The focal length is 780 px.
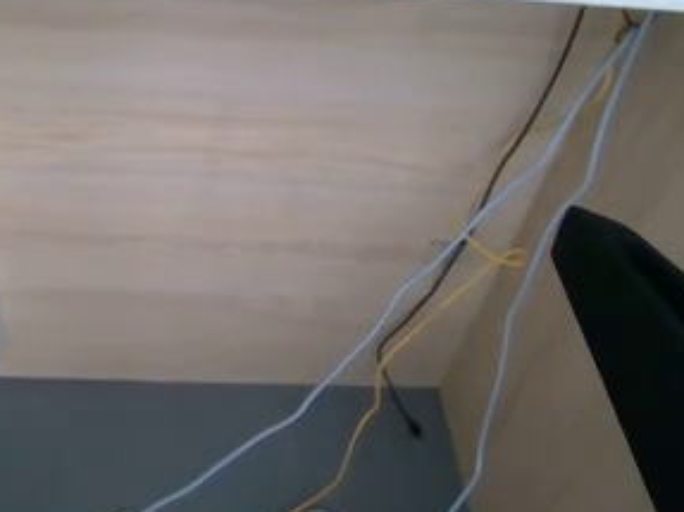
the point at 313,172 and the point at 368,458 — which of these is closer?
the point at 313,172

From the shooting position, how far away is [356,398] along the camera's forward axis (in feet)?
4.251

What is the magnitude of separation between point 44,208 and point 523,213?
0.611 m

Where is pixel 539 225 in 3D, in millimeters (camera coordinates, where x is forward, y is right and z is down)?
(1066, 244, -36)

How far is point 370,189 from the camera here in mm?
1028

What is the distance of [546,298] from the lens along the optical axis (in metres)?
1.050

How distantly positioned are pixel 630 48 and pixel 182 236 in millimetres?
551

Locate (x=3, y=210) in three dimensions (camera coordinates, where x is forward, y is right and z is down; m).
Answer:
(0.941, -0.414, -0.055)

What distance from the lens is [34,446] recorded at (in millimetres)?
1127

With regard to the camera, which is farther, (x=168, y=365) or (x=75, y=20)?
(x=168, y=365)

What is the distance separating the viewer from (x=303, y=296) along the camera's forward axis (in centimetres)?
115.3

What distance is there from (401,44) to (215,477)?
667 millimetres

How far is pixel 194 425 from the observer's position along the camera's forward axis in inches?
47.57

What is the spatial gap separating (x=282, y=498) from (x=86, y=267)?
1.443 feet

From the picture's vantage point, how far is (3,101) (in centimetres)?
83.4

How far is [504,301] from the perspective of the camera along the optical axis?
45.19 inches

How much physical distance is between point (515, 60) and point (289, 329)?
1.648ft

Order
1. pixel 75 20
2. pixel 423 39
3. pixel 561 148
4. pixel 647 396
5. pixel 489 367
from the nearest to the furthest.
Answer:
pixel 647 396 < pixel 75 20 < pixel 423 39 < pixel 561 148 < pixel 489 367

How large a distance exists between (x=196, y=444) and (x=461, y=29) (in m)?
0.694

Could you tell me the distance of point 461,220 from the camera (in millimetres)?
1092

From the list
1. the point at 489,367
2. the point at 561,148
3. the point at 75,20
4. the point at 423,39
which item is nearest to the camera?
the point at 75,20

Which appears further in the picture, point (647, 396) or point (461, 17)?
point (461, 17)

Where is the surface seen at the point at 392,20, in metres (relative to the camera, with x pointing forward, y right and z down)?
(0.864, 0.051, -0.245)
